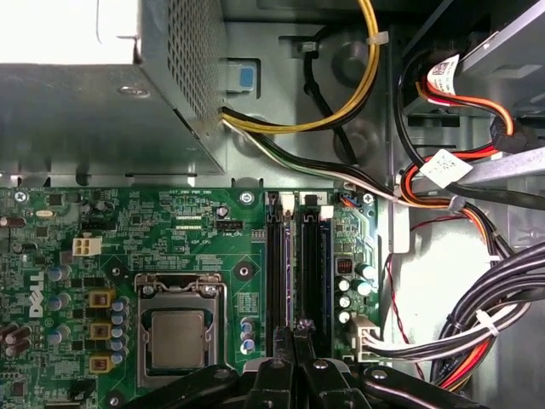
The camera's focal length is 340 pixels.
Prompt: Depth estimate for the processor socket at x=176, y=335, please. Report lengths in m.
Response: The camera is 0.191 m from the processor socket at x=176, y=335.

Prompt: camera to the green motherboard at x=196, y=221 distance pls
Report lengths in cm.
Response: Roughly 20.0 cm from the viewpoint.

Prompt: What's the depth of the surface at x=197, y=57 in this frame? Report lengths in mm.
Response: The surface at x=197, y=57 sits about 118 mm away.

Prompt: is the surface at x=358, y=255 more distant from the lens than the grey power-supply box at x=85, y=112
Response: yes

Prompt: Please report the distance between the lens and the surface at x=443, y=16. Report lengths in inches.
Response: It's 6.4 in away.

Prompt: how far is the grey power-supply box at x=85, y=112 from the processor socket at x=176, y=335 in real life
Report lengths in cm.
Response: They're about 14.3 cm apart.

